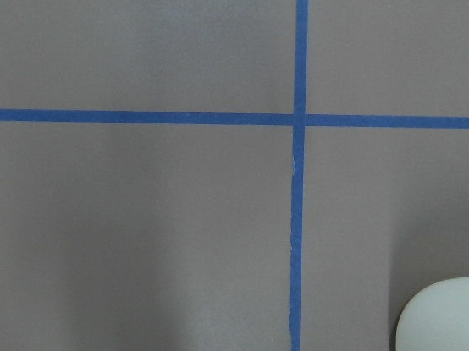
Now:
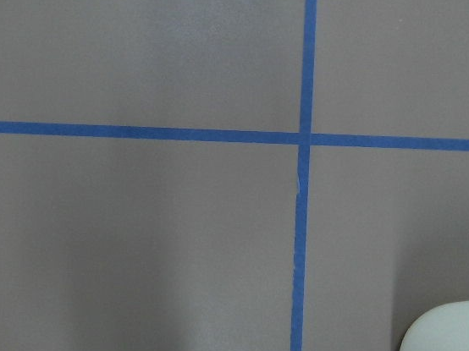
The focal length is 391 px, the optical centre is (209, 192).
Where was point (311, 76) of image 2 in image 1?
[304, 56]
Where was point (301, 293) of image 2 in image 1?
[299, 274]
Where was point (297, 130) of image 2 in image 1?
[291, 111]
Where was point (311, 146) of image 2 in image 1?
[306, 127]
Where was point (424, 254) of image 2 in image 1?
[420, 232]
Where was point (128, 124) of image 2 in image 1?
[122, 109]
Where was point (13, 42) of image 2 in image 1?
[4, 29]
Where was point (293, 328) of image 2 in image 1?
[291, 308]
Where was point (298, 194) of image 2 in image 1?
[294, 176]
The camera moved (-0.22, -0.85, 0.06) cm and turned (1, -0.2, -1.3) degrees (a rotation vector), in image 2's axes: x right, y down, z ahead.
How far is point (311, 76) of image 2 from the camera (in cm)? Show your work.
Same point in image 1: (304, 56)
Lens distortion: small
Corrected for the turn = (304, 56) rotated by (-1, 0.2, 1.3) degrees = (308, 66)
Disparity in y = 66 - 76 = -10 px
Pixels from centre = 66 - 192 = -126 px
Depth = (focal length * move down - pixels from centre * move ahead) / disparity = (391 * (-0.85) - (-126) * 0.06) / (-10) = (-332.35 - (-7.56)) / (-10) = -324.79 / (-10) = 32.5 cm
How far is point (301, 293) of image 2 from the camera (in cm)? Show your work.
Same point in image 1: (299, 274)
Lens distortion: small
Corrected for the turn = (299, 274) rotated by (-1, 0.2, 1.3) degrees = (299, 283)
Disparity in y = 283 - 293 = -10 px
Pixels from centre = 283 - 192 = 91 px
Depth = (focal length * move down - pixels from centre * move ahead) / disparity = (391 * (-0.85) - 91 * 0.06) / (-10) = (-332.35 - 5.46) / (-10) = -337.81 / (-10) = 33.8 cm
